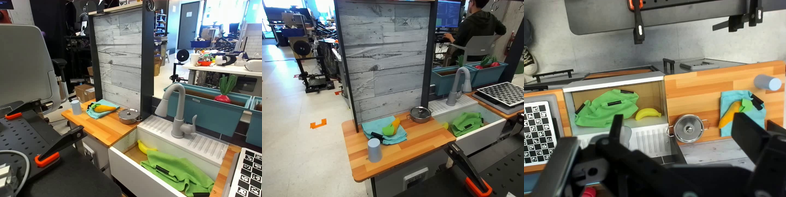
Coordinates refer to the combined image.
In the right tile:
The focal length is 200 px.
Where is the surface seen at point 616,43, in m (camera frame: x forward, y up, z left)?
(1.151, 0.318, 0.223)

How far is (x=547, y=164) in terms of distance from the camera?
9.0cm

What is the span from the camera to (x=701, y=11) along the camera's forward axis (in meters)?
0.47

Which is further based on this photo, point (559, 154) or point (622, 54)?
point (622, 54)

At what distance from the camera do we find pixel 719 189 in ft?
0.28

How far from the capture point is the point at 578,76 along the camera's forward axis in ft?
3.46

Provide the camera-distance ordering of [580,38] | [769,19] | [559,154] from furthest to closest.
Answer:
[769,19]
[580,38]
[559,154]

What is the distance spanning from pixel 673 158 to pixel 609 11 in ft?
1.61

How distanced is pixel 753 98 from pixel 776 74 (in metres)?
0.11

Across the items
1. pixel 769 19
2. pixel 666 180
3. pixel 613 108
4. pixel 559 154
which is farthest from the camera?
pixel 769 19

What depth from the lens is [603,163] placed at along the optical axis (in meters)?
0.11

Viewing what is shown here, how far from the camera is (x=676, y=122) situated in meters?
0.65

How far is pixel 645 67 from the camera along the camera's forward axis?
3.666 feet

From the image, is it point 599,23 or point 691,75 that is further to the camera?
point 691,75

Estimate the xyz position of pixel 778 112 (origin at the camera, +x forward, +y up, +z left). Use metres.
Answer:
(0.699, -0.048, -0.413)

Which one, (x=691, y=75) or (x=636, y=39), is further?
(x=691, y=75)

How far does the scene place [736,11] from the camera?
476 mm

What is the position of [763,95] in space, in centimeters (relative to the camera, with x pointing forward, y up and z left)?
(67.9, 1.0, -35.5)

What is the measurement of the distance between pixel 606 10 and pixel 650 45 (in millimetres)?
727

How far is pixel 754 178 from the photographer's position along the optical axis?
3.12 inches

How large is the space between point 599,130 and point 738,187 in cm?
64.8

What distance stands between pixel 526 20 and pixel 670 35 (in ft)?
2.47

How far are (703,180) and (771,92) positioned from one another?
2.283 feet
